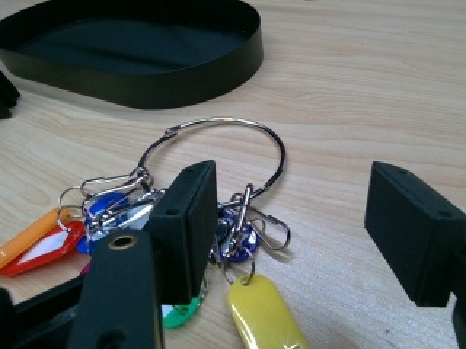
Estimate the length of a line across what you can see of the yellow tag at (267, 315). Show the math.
Actual span: about 2.0 cm
Edges: (239, 329), (286, 306)
Span in the image = sqrt((286 - 239)^2 + (329 - 306)^2) = 52 px
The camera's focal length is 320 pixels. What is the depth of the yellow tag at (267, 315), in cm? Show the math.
Depth = focal length * actual span / span in the image = 320 * 2.0 / 52 = 12.3 cm
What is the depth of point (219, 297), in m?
0.14
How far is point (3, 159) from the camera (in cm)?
21.7
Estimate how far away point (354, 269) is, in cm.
14.1
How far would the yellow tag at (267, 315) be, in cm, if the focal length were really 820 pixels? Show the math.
Depth = focal length * actual span / span in the image = 820 * 2.0 / 52 = 31.5 cm
